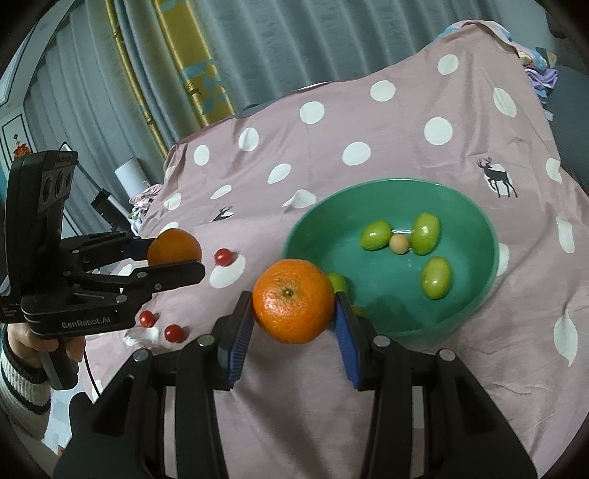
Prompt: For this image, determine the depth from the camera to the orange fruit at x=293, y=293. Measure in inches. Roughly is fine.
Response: 4 in

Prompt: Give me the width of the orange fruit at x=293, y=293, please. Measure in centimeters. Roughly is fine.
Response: 4 cm

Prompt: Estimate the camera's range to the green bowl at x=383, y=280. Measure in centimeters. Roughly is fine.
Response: 24 cm

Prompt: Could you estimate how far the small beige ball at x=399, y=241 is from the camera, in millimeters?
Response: 249 mm

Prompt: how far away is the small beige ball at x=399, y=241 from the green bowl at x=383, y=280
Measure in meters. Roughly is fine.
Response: 0.05 m

